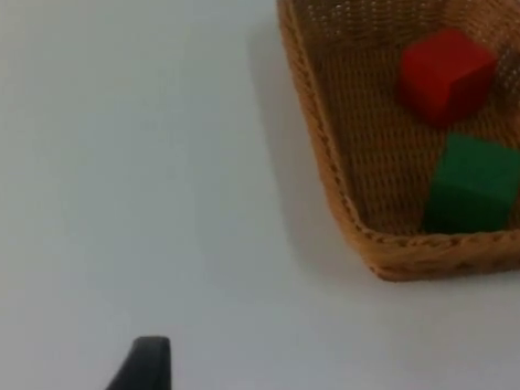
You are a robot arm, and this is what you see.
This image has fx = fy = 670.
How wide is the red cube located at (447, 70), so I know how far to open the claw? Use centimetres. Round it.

About 8 cm, judging by the image.

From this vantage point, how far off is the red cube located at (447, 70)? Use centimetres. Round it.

That's 50 cm.

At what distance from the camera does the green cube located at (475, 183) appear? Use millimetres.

Roughly 427 mm.

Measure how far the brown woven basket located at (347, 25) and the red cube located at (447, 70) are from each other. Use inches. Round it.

They're about 5 in apart.

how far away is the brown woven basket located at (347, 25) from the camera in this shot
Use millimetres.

It's roughly 596 mm from the lens.

